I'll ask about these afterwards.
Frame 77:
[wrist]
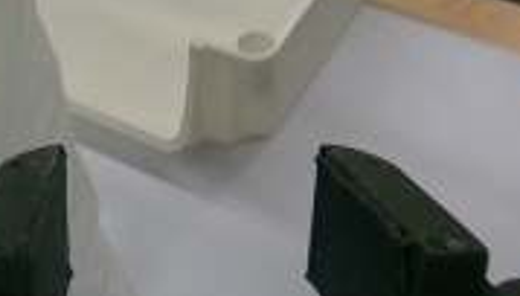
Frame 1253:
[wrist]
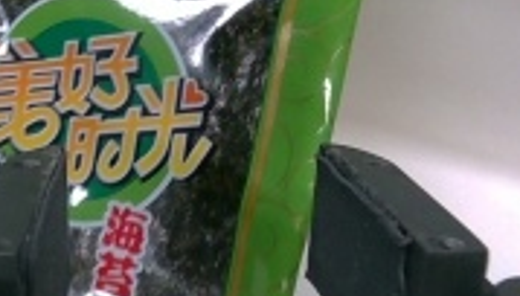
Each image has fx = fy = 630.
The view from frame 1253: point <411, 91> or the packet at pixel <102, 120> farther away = point <411, 91>
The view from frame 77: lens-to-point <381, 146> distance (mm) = 338
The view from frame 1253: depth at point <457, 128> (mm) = 173
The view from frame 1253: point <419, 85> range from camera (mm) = 164
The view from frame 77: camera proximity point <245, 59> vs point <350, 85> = point <245, 59>
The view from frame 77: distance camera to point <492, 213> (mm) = 313
